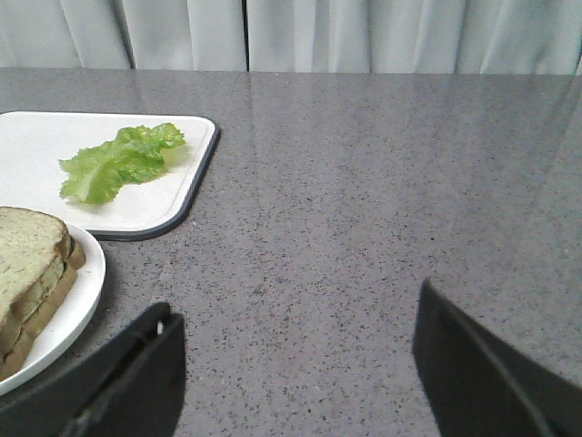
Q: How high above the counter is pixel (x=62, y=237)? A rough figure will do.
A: 4 cm
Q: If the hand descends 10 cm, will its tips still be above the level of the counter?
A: yep
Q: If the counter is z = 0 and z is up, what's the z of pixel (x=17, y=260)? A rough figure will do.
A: 4 cm
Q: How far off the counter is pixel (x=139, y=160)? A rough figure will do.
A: 2 cm
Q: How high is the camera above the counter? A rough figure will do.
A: 27 cm
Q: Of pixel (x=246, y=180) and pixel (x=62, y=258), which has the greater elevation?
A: pixel (x=62, y=258)
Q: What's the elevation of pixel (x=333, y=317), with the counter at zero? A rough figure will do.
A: 0 cm
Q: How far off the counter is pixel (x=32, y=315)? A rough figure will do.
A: 2 cm
